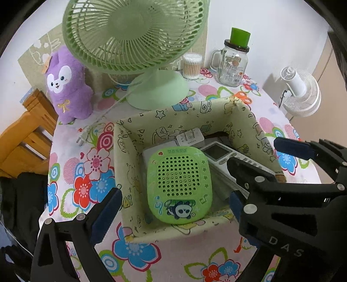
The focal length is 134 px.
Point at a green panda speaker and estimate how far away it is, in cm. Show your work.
Position in the image: (180, 180)
Endpoints: (146, 187), (211, 183)
Apparent size = sqrt((211 - 146)**2 + (187 - 183)**2) = 65 px
True size ~ 7.3 cm
Depth = focal length * true size / apparent size = 134 * 7.3 / 65 = 15.0 cm
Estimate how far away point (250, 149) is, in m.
0.180
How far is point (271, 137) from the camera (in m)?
0.267
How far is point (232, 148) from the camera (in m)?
0.237
